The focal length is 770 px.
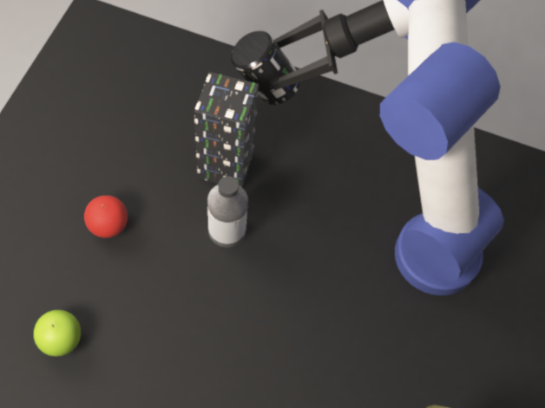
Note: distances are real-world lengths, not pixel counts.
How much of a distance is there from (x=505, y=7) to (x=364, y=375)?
1.95 meters

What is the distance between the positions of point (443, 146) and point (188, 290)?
49.1 cm

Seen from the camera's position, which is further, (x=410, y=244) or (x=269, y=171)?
(x=269, y=171)

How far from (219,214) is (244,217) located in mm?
51

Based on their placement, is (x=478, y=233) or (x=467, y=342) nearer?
(x=478, y=233)

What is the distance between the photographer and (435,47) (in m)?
1.01

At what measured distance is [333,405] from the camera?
1171 millimetres

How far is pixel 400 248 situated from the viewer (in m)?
1.26

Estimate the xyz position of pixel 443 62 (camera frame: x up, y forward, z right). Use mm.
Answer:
(178, 975, 214)

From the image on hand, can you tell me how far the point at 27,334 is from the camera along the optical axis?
3.899 ft

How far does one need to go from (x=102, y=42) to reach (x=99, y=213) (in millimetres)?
398

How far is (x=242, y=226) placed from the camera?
123.0 centimetres

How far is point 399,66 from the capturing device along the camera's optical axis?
2602 mm

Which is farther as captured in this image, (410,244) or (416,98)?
(410,244)

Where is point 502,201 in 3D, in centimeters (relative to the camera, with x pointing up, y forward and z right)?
(0.4, 134.8, 39.9)

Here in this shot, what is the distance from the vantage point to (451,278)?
46.50 inches

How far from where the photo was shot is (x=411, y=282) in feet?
4.13

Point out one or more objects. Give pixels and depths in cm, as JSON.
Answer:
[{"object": "bottle", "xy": [227, 212], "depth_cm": 116.9}, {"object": "box", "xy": [225, 127], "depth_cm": 116.1}, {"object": "can", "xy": [264, 66], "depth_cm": 119.7}]
